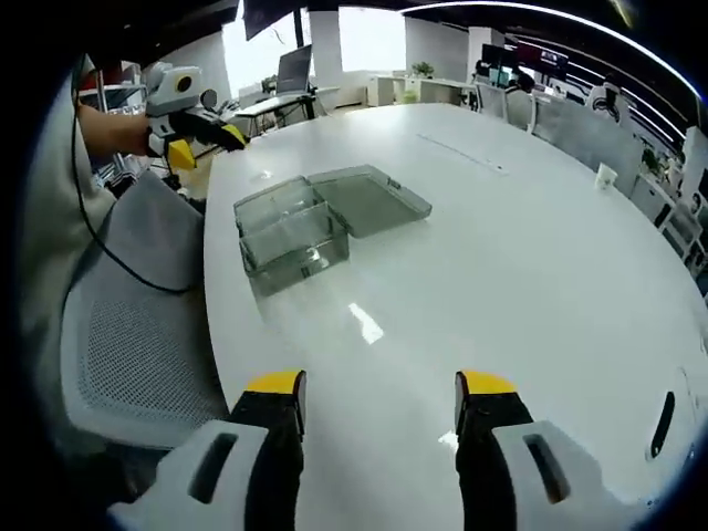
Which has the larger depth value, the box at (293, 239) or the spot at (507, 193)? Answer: spot at (507, 193)
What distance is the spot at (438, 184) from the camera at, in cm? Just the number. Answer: 37.9
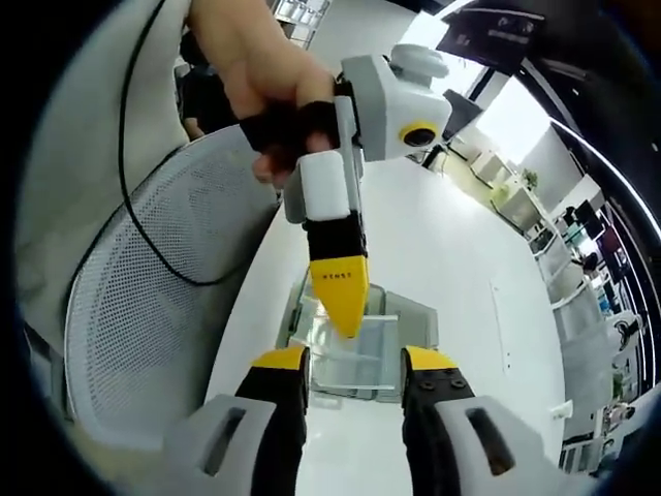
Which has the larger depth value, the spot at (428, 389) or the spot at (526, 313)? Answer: spot at (526, 313)
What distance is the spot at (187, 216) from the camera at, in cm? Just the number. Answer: 20.8
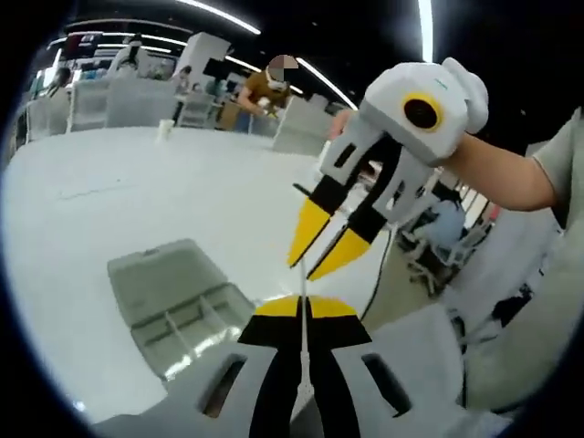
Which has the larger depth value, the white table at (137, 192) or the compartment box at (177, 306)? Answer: white table
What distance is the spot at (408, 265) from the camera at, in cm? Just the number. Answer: 233.7
